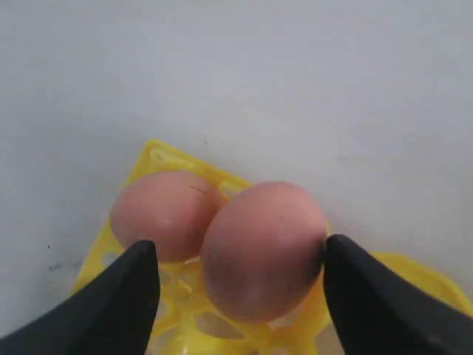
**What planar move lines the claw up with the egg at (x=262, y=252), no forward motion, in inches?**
0.3 right; 0.3 up

